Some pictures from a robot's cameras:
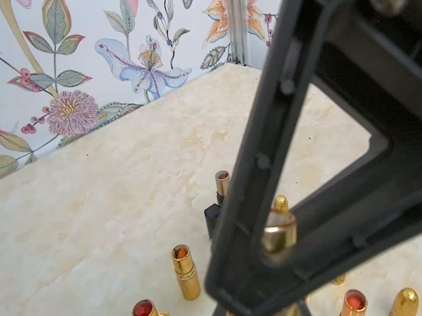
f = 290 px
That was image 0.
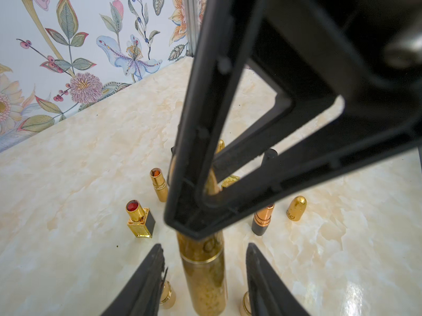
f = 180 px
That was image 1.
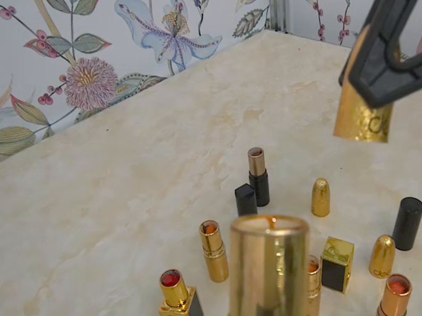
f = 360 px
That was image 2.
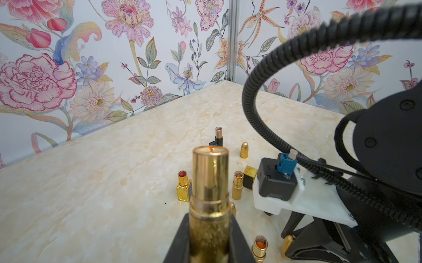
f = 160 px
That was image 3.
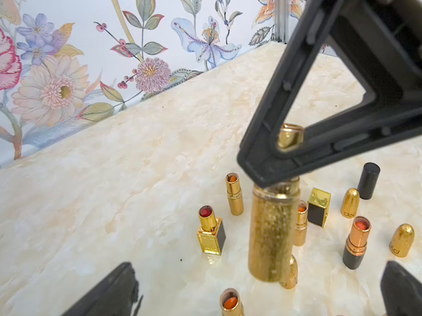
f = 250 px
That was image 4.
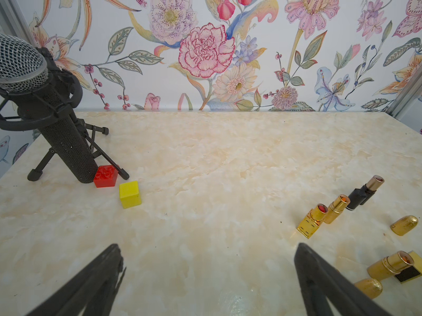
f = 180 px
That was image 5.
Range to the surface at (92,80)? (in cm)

approx. 50.4 cm

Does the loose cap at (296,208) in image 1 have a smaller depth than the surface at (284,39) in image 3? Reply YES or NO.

YES

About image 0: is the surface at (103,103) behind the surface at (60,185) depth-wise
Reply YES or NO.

YES

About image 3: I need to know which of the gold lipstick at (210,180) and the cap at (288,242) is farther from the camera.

the cap

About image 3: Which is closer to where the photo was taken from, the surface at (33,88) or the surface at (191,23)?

the surface at (33,88)

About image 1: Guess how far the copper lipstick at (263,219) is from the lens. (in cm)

approx. 21.7 cm

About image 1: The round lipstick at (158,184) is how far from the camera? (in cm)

approx. 25.6 cm

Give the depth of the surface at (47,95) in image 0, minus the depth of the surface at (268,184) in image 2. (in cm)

18.0 cm

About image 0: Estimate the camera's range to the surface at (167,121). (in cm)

approx. 59.9 cm

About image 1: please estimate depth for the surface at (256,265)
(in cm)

approx. 8.0 cm

